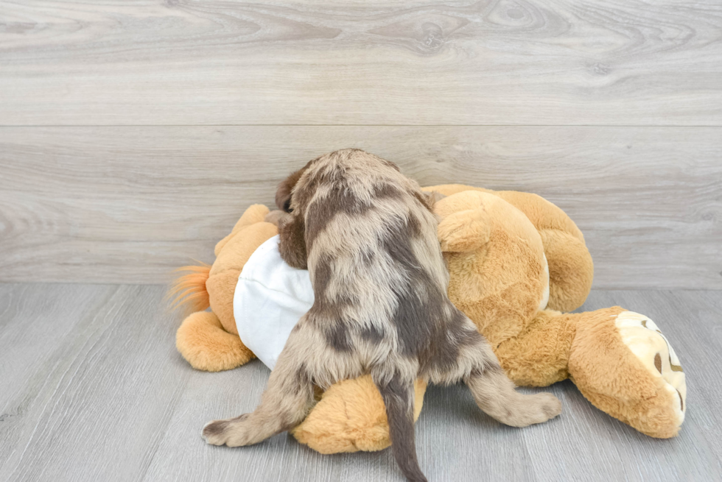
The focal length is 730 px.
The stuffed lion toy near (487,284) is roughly 275 millimetres across.
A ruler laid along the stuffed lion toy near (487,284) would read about 500 millimetres.
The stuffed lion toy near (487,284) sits 735 millimetres from the camera.
